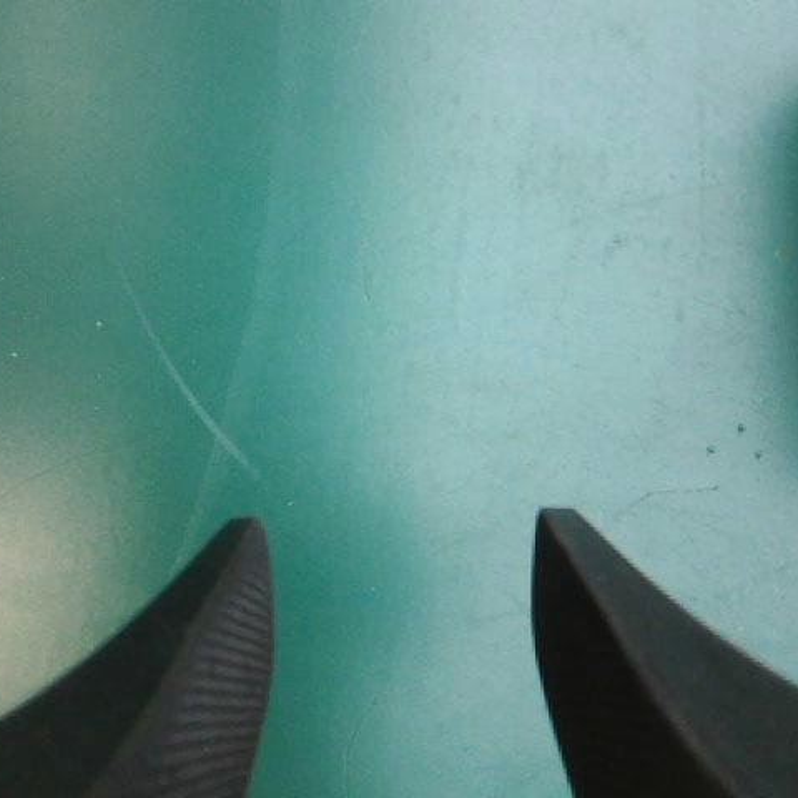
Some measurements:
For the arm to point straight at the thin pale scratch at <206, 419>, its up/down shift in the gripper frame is 4.5 centimeters down.
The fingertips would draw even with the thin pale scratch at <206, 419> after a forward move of 15.0 centimeters.
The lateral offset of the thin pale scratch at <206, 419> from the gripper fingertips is 6.3 centimeters to the left.
